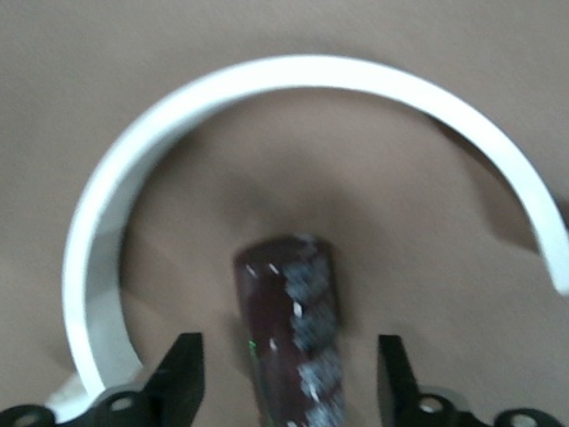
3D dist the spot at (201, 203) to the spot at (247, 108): 3.7 cm
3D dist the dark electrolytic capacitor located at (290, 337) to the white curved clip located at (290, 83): 7.6 cm
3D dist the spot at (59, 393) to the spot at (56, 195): 7.1 cm
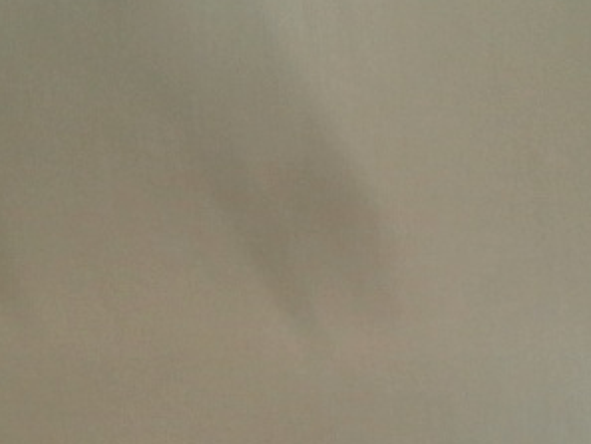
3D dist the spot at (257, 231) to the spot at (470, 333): 7.5 cm
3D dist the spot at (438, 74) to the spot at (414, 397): 10.1 cm
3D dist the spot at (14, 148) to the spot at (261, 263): 9.2 cm
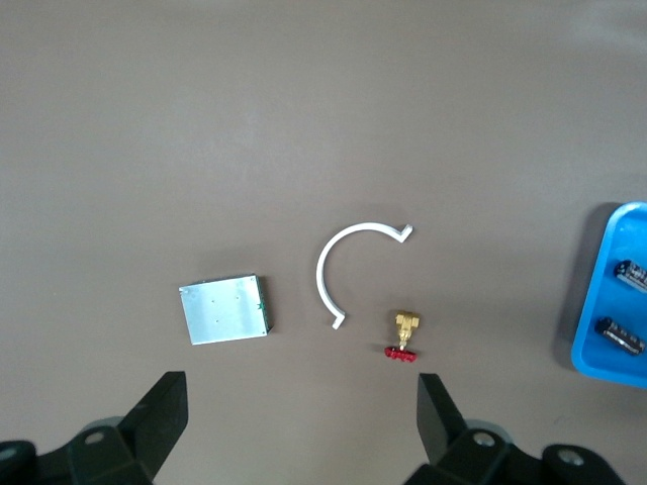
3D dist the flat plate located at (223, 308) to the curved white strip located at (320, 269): 16.8 cm
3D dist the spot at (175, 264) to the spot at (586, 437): 72.8 cm
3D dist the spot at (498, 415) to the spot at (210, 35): 76.1 cm
